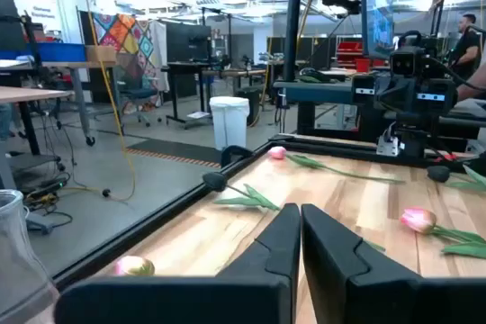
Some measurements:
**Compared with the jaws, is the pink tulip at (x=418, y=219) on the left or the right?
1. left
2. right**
2

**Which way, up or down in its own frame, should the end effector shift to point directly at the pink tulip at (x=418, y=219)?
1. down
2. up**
1

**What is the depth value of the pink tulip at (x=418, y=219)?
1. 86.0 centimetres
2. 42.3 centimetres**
2

